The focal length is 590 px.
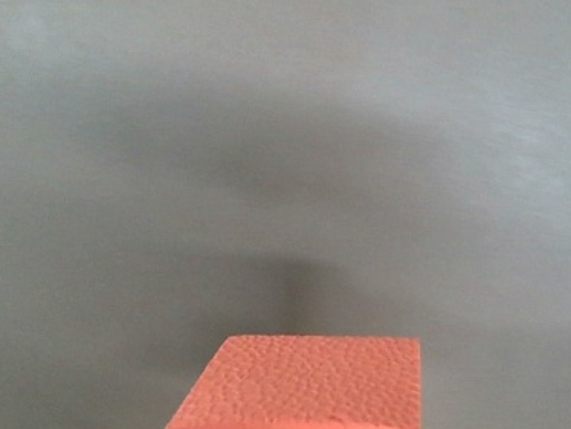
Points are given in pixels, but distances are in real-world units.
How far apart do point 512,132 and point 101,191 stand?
0.666 ft

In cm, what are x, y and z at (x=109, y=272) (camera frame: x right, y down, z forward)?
(-9.1, 3.1, 31.6)

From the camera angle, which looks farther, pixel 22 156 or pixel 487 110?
pixel 22 156

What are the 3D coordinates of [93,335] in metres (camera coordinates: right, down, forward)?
(-0.102, 0.065, 0.323)

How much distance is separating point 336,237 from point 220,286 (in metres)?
0.065

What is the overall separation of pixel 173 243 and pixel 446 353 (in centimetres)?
14.8

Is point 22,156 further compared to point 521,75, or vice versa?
point 22,156

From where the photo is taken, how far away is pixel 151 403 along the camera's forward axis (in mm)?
320

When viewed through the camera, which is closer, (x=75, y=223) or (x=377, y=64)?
(x=377, y=64)

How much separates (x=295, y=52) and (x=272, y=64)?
12mm

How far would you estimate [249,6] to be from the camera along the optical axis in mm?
285

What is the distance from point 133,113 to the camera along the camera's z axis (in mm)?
303

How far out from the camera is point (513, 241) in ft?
0.879

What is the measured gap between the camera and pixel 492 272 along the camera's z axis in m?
0.272

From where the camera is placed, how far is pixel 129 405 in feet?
1.060

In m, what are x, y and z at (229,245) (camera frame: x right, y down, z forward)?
(-0.027, 0.016, 0.300)

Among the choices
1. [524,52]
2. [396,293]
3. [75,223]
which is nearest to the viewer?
[524,52]

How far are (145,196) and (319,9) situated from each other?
123 mm

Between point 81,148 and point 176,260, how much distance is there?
7.3cm

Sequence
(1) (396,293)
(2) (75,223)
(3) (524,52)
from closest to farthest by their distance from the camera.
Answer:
(3) (524,52) → (1) (396,293) → (2) (75,223)

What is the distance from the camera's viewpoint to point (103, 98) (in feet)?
1.003

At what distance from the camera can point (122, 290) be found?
1.037 ft

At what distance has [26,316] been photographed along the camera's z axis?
13.01 inches
